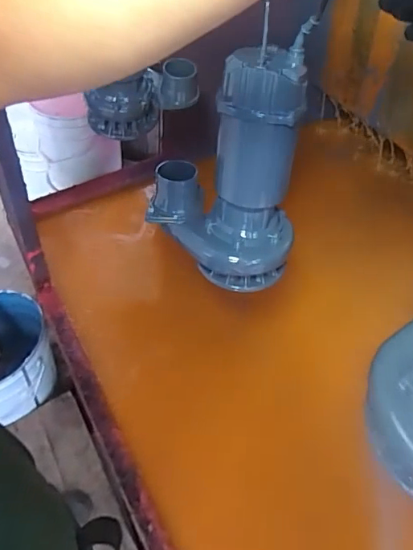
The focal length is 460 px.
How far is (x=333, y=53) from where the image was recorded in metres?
1.337

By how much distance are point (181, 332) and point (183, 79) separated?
2.368ft

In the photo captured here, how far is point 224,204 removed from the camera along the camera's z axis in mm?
750

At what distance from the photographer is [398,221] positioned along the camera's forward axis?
1.564 m

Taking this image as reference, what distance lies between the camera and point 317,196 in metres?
1.712

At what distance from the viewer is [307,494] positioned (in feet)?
3.924

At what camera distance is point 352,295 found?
51.17 inches

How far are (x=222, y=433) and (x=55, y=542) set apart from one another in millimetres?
918

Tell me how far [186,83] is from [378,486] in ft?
3.296

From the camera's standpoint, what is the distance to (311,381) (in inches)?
49.77

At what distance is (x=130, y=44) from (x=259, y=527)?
45.10 inches

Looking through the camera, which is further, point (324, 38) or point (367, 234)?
point (367, 234)

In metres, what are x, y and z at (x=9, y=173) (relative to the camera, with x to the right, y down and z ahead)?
(-0.433, -0.234, 1.031)

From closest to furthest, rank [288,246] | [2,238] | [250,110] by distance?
[250,110] < [288,246] < [2,238]

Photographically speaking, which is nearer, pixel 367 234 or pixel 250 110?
pixel 250 110

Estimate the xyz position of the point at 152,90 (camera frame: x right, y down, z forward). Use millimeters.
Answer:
(-121, -410, 960)

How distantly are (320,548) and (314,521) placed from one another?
0.046 metres

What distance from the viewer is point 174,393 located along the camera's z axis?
132.3cm

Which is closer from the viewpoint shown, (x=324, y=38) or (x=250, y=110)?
(x=250, y=110)

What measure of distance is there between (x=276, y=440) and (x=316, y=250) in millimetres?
647

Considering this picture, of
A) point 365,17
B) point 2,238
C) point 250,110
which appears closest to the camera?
point 250,110

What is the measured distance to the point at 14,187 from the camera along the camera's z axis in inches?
41.85

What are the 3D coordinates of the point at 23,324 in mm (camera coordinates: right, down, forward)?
(-568, 124, 1599)
